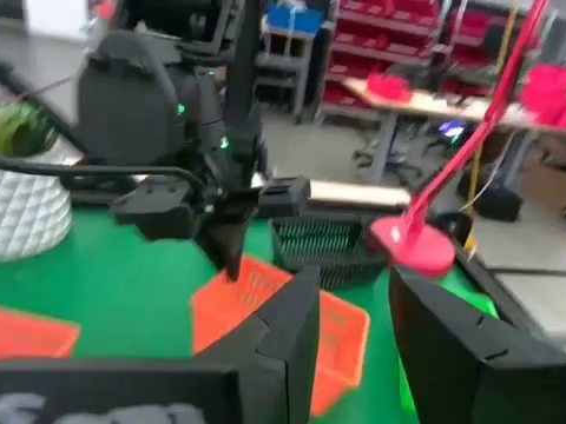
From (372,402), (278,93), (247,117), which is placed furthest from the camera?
(278,93)

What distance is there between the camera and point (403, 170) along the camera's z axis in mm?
3301

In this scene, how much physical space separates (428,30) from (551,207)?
6.543ft

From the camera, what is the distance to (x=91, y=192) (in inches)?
24.46

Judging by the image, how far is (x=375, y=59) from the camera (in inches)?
147.13

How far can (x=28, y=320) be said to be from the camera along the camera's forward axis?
0.331 m

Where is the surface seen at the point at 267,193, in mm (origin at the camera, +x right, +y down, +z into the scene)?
(-12, -15, 313)

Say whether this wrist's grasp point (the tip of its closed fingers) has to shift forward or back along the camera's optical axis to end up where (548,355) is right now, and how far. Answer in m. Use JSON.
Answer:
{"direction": "back", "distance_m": 0.052}

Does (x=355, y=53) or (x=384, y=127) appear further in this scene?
(x=355, y=53)

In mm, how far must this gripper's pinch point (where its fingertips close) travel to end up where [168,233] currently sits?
217

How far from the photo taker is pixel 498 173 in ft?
9.485

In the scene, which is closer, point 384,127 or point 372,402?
point 372,402

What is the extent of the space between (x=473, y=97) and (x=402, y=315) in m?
3.283

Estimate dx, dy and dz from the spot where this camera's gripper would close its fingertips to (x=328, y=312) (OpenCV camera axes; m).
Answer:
(0.029, 0.086, 0.291)

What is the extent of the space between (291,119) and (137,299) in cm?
410.2

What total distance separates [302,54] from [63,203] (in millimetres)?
3833

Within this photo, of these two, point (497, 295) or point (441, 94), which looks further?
point (441, 94)

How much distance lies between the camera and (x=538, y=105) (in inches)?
91.45

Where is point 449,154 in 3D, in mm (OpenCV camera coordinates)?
(1708, -585, 3782)

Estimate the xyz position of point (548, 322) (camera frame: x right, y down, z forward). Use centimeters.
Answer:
(130.9, 54.3, 176.2)

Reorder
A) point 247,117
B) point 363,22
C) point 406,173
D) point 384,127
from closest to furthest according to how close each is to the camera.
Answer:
point 247,117, point 384,127, point 406,173, point 363,22

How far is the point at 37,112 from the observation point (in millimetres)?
476

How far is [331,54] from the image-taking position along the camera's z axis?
3772 millimetres

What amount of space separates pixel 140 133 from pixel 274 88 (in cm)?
422.9

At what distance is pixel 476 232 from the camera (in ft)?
8.279

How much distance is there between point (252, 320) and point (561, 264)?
9.327 ft

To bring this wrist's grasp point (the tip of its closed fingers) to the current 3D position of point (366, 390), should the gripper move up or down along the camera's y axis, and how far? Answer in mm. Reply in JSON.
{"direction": "down", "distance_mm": 158}
